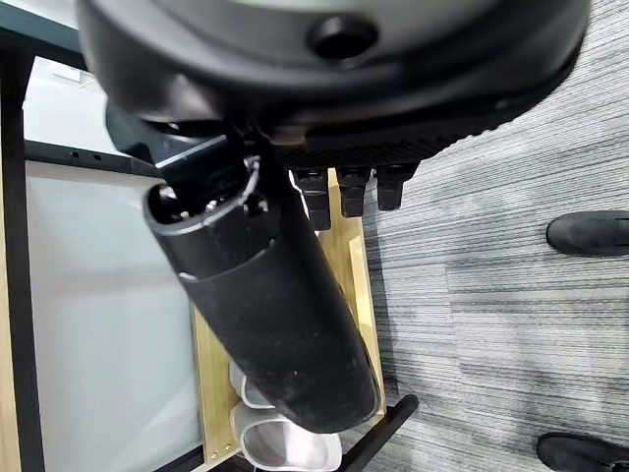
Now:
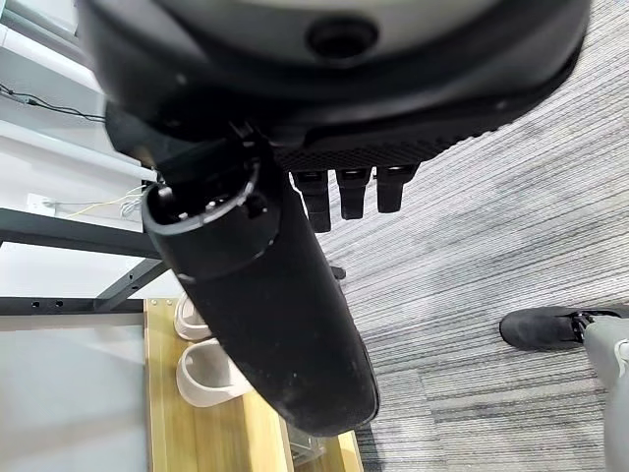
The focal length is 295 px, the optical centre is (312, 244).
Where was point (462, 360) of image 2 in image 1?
[495, 259]
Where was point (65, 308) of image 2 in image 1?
[102, 165]
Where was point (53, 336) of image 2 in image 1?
[94, 191]
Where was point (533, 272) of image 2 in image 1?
[604, 173]
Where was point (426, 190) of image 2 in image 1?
hidden
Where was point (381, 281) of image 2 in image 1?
[423, 175]
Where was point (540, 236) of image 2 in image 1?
[625, 131]
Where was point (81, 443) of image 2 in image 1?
[129, 289]
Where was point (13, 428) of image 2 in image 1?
[66, 269]
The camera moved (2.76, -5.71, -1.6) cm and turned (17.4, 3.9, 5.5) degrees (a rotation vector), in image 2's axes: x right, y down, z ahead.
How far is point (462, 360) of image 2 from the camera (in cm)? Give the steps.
Match in image 1: (495, 259)
Lens distortion: small
Corrected for the turn = (495, 259) rotated by (-17.4, -3.9, -5.5) degrees = (482, 333)
Disparity in y = 333 - 360 = -27 px
Pixels from centre = 333 - 244 = 89 px
Depth = (focal length × move down - pixels from centre × move ahead) / disparity = (295 × (-5.71) - 89 × (-1.6)) / (-27) = (-1684.45 - (-142.4)) / (-27) = -1542.05 / (-27) = 57.1 cm
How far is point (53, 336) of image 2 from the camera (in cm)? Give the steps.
Match in image 1: (94, 191)
Lens distortion: small
Corrected for the turn = (94, 191) rotated by (-17.4, -3.9, -5.5) degrees = (61, 304)
Disparity in y = 304 - 336 = -32 px
Pixels from centre = 304 - 244 = 60 px
Depth = (focal length × move down - pixels from centre × move ahead) / disparity = (295 × (-5.71) - 60 × (-1.6)) / (-32) = (-1684.45 - (-96)) / (-32) = -1588.45 / (-32) = 49.6 cm
